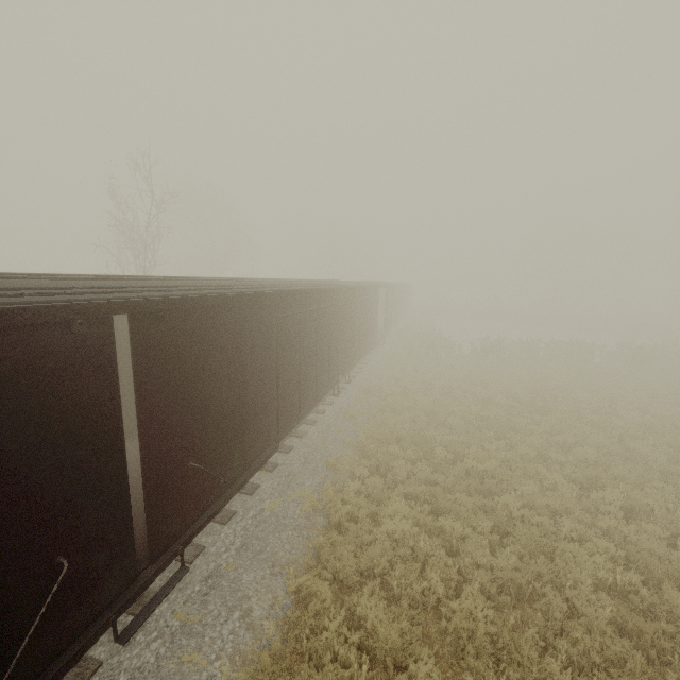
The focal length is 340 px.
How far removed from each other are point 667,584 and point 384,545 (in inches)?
192

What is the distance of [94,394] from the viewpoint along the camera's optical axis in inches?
141

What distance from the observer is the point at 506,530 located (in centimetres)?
771

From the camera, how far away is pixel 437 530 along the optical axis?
7477 mm

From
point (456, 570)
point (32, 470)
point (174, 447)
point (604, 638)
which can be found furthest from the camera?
point (456, 570)

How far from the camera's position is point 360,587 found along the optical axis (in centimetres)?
646

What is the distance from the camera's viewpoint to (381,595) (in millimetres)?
5973

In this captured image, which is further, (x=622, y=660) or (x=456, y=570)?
(x=456, y=570)

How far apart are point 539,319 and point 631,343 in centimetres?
2143

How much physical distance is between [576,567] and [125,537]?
25.0 feet

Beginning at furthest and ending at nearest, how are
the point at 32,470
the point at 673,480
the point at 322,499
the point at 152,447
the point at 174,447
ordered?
the point at 673,480 → the point at 322,499 → the point at 174,447 → the point at 152,447 → the point at 32,470

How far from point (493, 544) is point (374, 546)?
2.63m

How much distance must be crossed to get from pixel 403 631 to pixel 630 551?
5266 millimetres

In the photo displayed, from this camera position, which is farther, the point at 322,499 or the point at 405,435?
the point at 405,435

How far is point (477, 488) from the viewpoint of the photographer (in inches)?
345

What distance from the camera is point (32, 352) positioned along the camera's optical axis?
3.01 metres

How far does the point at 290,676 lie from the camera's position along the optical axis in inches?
195

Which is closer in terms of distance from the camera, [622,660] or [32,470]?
[32,470]

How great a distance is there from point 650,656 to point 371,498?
5161 millimetres

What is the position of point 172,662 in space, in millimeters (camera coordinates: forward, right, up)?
(4656, -2292, -4416)

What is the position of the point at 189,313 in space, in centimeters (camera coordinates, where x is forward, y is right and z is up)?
(491, -217, 38)

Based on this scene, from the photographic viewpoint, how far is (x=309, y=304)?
9641 millimetres

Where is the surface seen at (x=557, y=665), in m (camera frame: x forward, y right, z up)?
(4.97, 3.18, -4.76)
